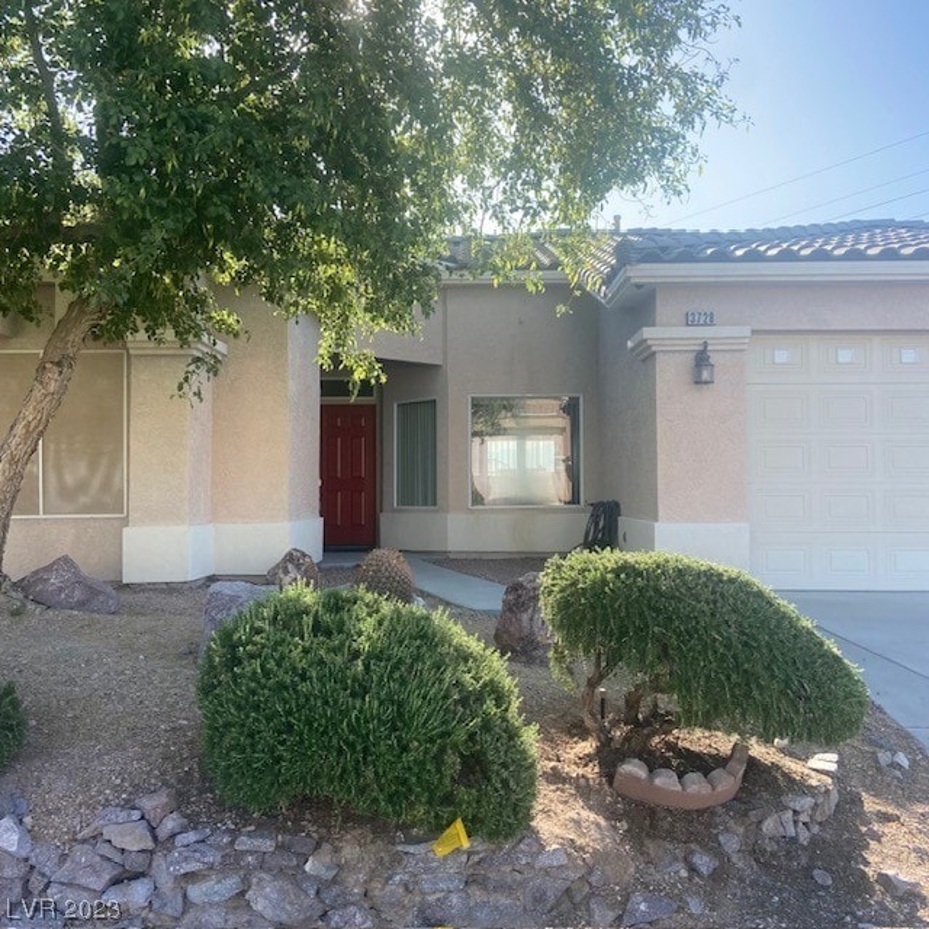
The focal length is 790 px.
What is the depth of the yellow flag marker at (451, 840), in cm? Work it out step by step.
Opposite edges: (431, 847), (467, 833)
True size parallel to the image plane: about 15.2 cm
Size in the image = sqrt((467 - 431)^2 + (847 - 833)^2) = 39 px
Distance from the camera = focal length * true size / size in the image = 790 * 15.2 / 39 = 307.9 cm
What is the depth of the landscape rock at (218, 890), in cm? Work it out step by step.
Opposite edges: (185, 892), (243, 885)
True size parallel to the image plane: about 22.4 cm
Size in the image = sqrt((243 - 185)^2 + (892 - 885)^2) = 58 px
Distance from the camera = focal length * true size / size in the image = 790 * 22.4 / 58 = 305.1 cm
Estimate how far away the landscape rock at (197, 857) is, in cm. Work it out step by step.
Opposite edges: (167, 865), (221, 852)
True size parallel to the image plane: about 21.8 cm
Size in the image = sqrt((221 - 167)^2 + (865 - 852)^2) = 56 px
Distance from the camera = focal length * true size / size in the image = 790 * 21.8 / 56 = 307.5 cm
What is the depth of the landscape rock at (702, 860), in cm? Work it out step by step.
Opposite edges: (687, 854), (715, 870)
True size parallel to the image plane: about 13.9 cm
Size in the image = sqrt((715 - 687)^2 + (870 - 854)^2) = 32 px
Distance from the camera = focal length * true size / size in the image = 790 * 13.9 / 32 = 343.2 cm
